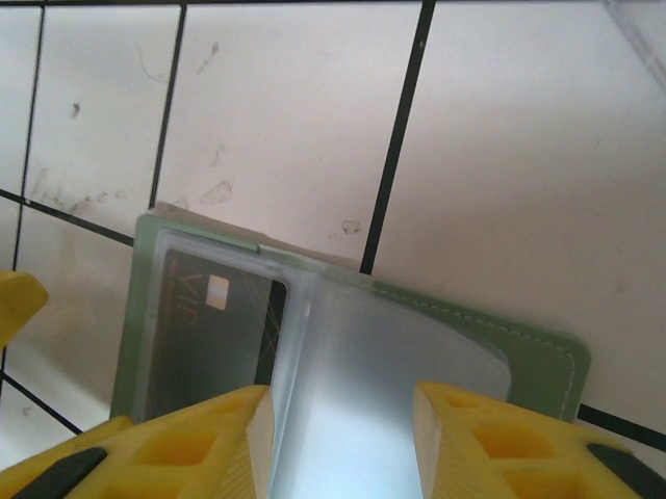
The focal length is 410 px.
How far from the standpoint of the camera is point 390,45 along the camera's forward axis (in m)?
0.12

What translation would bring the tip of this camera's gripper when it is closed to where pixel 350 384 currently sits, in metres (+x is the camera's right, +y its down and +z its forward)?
(0.003, 0.006, 0.036)

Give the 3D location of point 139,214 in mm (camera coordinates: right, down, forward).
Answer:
(-82, -17, 175)

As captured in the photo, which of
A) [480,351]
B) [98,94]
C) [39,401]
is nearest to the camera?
[480,351]

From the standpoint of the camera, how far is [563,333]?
0.338 ft

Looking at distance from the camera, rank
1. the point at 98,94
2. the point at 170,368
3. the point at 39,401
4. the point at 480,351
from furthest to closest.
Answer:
the point at 39,401, the point at 98,94, the point at 170,368, the point at 480,351

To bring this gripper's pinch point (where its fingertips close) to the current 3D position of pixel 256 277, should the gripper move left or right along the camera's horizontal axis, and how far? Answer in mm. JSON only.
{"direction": "left", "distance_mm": 28}

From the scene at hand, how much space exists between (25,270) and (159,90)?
130 mm

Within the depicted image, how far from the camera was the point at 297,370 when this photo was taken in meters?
0.14

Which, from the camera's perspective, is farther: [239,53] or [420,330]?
[239,53]

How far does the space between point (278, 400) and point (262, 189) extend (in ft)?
0.24

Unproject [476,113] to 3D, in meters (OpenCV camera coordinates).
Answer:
(0.039, -0.038, 0.112)

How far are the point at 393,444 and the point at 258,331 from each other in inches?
2.18

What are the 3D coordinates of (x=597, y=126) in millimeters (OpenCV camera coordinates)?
(64, -31, 99)

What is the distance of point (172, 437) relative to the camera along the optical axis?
71mm

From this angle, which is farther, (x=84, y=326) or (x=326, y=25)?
(x=84, y=326)

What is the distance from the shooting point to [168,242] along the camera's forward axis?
15.7cm

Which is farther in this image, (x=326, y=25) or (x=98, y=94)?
(x=98, y=94)

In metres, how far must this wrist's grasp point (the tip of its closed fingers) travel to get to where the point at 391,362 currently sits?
0.03

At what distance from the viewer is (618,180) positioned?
0.319 feet

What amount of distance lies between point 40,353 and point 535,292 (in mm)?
236

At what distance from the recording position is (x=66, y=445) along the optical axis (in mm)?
105

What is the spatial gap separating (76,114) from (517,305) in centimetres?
20.7

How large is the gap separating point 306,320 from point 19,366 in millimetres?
189

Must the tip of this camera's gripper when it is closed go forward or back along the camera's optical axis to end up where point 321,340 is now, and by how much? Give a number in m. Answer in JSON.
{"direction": "forward", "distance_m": 0.040}

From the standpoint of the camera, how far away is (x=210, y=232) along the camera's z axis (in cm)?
15.2

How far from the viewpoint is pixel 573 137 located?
0.332 feet
